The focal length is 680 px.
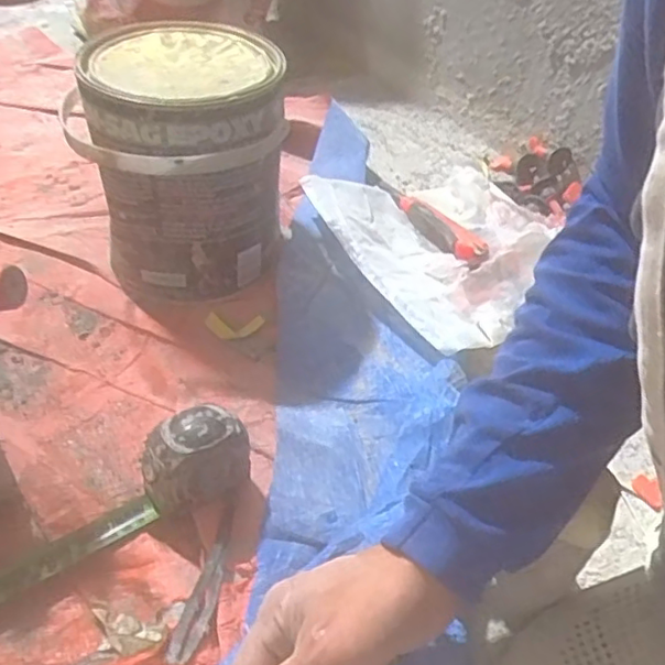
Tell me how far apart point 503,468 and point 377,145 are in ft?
1.949

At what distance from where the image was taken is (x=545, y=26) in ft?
2.354

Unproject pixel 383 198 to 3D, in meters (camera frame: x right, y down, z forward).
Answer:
(0.054, -0.142, 0.722)

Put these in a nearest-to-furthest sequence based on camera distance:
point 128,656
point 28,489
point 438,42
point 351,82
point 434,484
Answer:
1. point 434,484
2. point 128,656
3. point 28,489
4. point 438,42
5. point 351,82

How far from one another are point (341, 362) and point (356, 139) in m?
0.311

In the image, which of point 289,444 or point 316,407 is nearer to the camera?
point 289,444

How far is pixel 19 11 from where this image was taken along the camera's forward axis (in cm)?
104.5

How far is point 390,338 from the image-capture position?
1.915ft

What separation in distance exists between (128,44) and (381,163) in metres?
0.345

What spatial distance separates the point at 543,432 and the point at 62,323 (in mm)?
421

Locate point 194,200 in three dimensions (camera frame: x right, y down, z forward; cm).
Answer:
(-11.0, -10.5, 54.1)

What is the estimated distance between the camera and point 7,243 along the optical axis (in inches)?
25.57

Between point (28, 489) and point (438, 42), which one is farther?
point (438, 42)

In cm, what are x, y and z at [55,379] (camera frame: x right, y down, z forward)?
(-21.8, 3.7, 53.5)

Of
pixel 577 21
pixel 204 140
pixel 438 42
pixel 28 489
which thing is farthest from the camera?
pixel 438 42

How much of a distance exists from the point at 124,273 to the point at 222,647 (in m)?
0.332

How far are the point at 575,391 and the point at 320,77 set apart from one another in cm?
72.1

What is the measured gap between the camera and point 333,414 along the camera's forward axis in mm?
530

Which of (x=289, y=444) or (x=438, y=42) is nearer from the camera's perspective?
(x=289, y=444)

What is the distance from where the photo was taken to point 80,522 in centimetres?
43.8

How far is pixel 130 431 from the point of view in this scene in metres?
0.509

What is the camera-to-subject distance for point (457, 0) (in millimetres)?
799

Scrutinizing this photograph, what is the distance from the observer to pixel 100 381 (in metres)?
0.537
